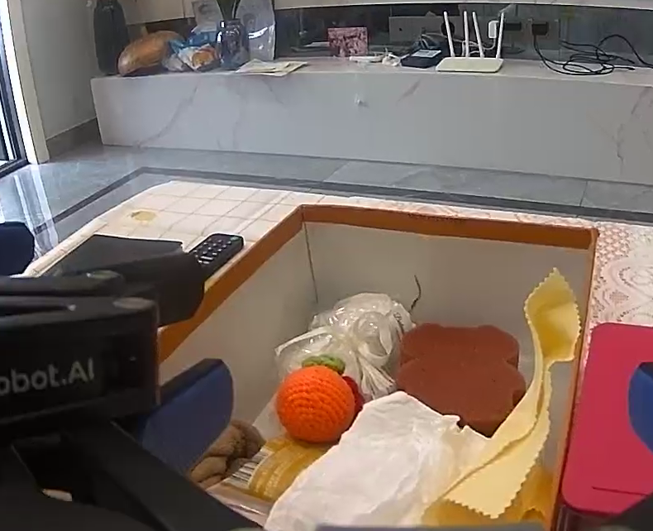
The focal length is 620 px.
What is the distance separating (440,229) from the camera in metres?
0.380

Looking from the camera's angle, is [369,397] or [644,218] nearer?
[369,397]

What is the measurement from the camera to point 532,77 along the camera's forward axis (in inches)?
61.06

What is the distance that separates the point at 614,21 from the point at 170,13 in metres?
1.661

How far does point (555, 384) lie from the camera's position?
0.250m

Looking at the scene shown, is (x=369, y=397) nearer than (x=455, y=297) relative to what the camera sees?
Yes

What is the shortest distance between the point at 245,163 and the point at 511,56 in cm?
90.6

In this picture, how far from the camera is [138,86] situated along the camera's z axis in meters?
2.216

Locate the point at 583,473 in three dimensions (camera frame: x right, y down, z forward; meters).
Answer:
(0.082, 0.071, 0.185)

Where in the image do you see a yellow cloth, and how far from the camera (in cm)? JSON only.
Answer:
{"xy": [545, 389], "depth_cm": 24.7}

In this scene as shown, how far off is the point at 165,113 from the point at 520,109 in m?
1.290

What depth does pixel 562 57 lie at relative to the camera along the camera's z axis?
1.659 meters

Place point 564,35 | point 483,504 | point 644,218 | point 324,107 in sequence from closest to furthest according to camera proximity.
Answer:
point 483,504 → point 644,218 → point 564,35 → point 324,107

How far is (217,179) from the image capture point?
1.914 m

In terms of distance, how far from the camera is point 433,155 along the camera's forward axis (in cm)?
178.5

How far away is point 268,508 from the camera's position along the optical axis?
0.841 ft

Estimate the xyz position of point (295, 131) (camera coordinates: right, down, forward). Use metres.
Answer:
(-0.106, -0.428, 1.977)

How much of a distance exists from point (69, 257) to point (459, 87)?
1.306m
